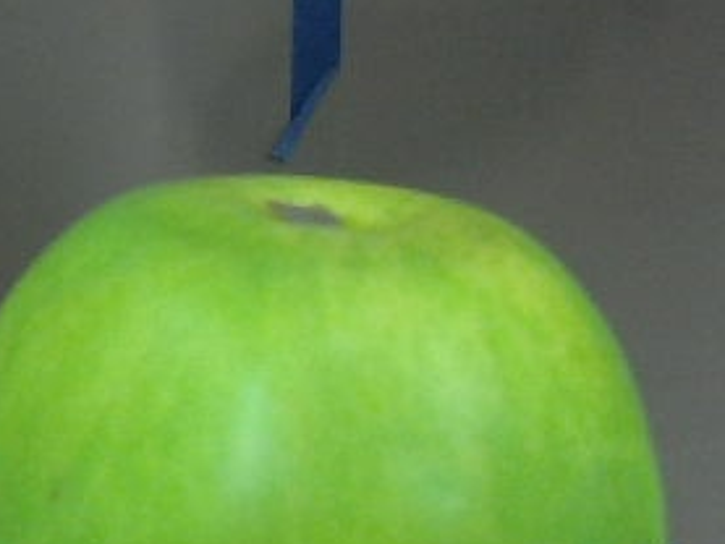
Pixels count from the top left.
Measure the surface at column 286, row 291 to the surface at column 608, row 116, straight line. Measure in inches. 4.6 inches
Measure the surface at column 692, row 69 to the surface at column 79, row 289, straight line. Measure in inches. 5.7 inches
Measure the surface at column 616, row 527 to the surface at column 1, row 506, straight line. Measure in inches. 2.9 inches
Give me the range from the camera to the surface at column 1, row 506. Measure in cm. 14.2 centimeters
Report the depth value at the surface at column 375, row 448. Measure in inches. 5.5 inches
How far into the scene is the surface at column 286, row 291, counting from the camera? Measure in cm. 15.0 centimeters
